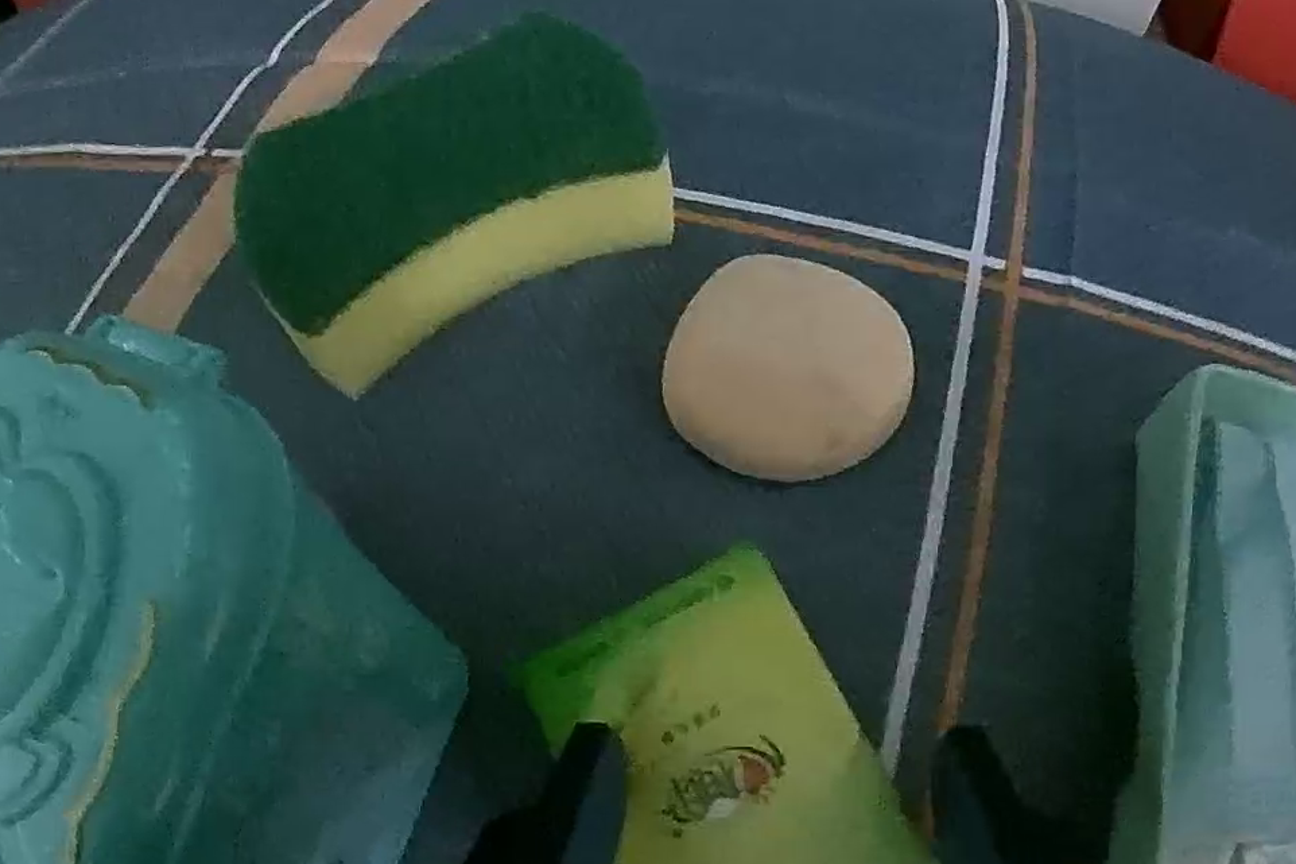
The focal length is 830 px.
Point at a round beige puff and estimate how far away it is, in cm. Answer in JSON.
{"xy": [790, 372], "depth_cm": 16.2}
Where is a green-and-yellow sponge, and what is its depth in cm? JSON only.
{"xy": [453, 190], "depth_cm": 15.5}
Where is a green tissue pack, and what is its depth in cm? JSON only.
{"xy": [749, 797], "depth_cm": 11.9}
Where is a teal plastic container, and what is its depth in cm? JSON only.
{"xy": [76, 675], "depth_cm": 6.0}
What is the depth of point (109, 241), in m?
0.181
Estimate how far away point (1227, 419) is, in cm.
14.9
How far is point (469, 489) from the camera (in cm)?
16.0
